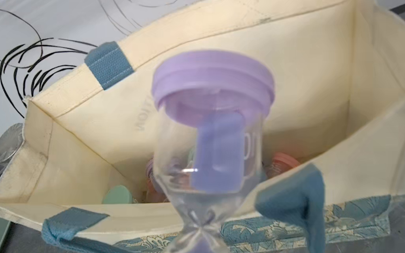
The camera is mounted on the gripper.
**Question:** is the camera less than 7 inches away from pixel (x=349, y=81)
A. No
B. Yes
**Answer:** A.

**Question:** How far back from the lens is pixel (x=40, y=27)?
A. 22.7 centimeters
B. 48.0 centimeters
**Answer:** B.

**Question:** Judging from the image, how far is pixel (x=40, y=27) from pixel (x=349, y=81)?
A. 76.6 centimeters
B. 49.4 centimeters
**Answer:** B.

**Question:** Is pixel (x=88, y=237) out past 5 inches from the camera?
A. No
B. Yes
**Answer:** B.

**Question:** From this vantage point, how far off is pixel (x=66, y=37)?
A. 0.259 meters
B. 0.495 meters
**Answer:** B.

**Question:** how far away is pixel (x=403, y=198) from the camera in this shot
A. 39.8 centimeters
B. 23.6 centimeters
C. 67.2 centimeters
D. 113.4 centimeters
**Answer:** B.

